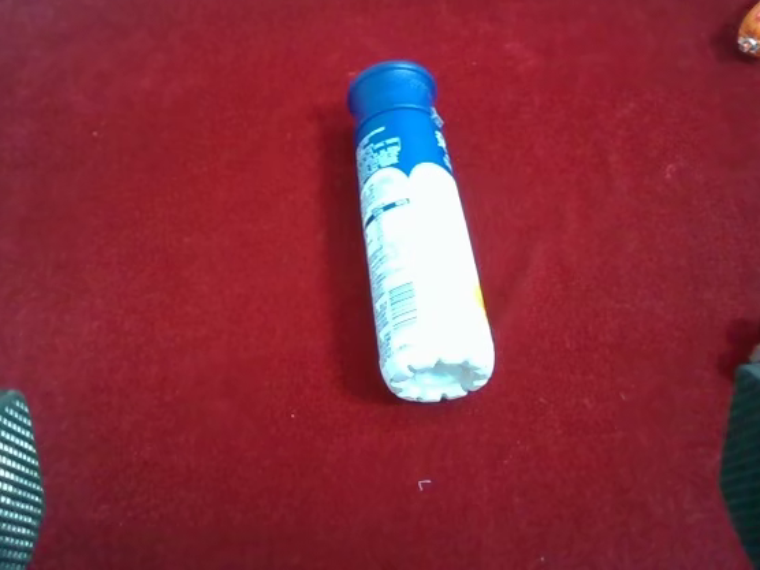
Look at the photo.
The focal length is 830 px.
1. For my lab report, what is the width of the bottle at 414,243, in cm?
roughly 5 cm
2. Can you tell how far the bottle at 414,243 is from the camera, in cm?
roughly 37 cm
